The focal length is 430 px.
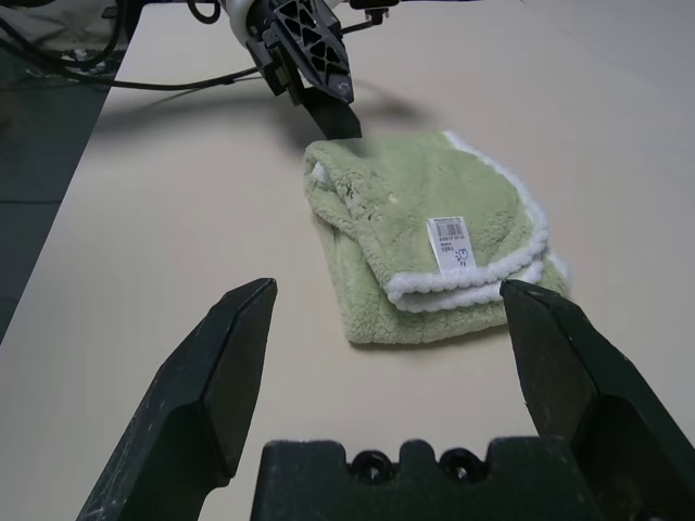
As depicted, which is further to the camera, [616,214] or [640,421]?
[616,214]

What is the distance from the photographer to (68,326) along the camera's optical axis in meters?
0.24

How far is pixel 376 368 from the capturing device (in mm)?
233

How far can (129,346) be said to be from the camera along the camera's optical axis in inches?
9.12

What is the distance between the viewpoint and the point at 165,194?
31.1 centimetres

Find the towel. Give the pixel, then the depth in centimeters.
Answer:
(422, 233), 24.9 centimeters

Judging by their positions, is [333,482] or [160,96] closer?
[333,482]

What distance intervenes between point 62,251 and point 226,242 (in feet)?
0.34

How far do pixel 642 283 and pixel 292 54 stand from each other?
28.1cm

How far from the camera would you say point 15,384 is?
8.44 inches

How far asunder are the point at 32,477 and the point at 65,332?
7.4 cm

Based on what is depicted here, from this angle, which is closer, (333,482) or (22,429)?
(333,482)

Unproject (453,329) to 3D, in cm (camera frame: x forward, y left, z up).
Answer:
(24.1, -6.3, -3.8)

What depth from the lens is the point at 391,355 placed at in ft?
0.78

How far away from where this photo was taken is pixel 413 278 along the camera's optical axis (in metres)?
0.23

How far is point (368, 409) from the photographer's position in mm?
216

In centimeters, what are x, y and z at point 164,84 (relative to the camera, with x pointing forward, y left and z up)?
(40.7, 17.3, 17.4)

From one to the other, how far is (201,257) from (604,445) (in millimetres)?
245
